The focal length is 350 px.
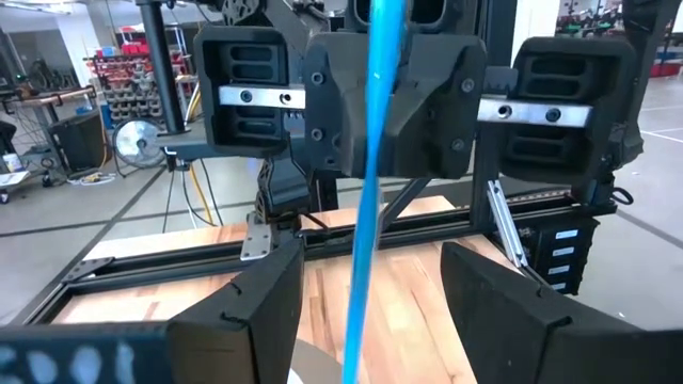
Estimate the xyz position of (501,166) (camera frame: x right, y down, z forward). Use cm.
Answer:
(7.5, -1.3, 16.5)

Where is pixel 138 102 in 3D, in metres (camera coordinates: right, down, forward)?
(-2.597, -1.157, 4.313)

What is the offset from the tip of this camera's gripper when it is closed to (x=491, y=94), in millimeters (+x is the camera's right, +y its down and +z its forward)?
(58, -65, 49)

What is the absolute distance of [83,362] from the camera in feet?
0.12

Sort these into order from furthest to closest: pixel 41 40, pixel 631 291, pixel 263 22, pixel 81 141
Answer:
1. pixel 41 40
2. pixel 81 141
3. pixel 631 291
4. pixel 263 22

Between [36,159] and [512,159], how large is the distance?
492.9 cm

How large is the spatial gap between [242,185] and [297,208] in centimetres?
275.1

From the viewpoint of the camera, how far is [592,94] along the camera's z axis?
0.15 metres

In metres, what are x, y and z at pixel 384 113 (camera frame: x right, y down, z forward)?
(0.011, -0.021, 0.091)

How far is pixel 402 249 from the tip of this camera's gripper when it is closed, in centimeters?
53.0

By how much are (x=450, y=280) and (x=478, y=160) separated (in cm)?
55.6

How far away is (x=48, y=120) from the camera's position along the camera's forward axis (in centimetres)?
386.9

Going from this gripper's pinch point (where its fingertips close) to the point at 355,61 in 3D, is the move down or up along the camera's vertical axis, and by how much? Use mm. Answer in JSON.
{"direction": "up", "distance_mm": 73}

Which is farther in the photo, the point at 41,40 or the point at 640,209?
the point at 41,40

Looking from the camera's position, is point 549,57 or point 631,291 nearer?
point 549,57

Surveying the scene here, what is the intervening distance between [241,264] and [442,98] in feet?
1.73

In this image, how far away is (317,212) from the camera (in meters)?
0.76

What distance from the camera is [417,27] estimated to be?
160 millimetres

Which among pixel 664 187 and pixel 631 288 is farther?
pixel 664 187

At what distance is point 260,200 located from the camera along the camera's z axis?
22.82 inches

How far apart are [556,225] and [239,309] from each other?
73.0 centimetres

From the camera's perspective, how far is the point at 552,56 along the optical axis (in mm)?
147

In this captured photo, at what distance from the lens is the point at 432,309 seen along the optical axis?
1.578ft

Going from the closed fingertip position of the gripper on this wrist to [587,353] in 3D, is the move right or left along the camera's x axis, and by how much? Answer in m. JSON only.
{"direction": "right", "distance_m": 0.026}

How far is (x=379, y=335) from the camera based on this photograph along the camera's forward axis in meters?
0.45

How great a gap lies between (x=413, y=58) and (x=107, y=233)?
3.06 meters

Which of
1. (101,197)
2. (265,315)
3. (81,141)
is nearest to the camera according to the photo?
(265,315)
